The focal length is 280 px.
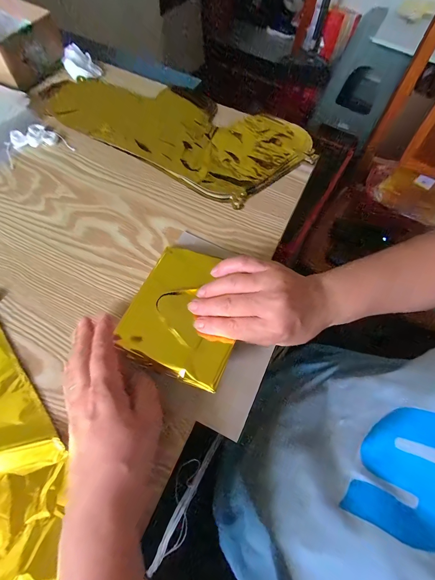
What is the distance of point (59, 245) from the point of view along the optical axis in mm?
352

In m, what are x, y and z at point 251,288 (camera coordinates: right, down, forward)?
(0.031, -0.001, 0.249)

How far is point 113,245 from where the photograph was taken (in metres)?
0.356

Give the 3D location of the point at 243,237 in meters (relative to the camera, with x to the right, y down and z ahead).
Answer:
(0.035, -0.071, 0.373)

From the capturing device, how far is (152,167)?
0.419m

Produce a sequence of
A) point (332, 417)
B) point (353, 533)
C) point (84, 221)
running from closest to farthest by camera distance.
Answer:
point (353, 533) < point (332, 417) < point (84, 221)

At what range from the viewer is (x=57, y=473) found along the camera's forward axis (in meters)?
0.245

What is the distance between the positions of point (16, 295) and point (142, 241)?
0.515 ft

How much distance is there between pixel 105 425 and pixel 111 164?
0.366 metres

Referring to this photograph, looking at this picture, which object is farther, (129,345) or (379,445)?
(129,345)

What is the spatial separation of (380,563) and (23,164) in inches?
22.09

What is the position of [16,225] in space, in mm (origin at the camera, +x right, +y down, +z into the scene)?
(-262, -84, 362)

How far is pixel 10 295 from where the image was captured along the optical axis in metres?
0.320

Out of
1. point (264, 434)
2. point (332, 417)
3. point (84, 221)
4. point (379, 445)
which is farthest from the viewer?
point (84, 221)

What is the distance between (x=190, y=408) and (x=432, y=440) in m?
0.189

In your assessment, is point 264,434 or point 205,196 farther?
point 205,196

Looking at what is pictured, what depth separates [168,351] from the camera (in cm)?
27.0

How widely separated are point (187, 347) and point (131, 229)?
7.48 inches

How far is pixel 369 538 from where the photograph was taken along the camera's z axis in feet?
0.506

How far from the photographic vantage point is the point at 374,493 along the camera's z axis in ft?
0.555

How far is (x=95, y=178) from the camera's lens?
1.327 ft

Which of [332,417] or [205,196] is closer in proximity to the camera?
[332,417]

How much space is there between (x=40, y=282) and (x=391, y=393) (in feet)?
1.214
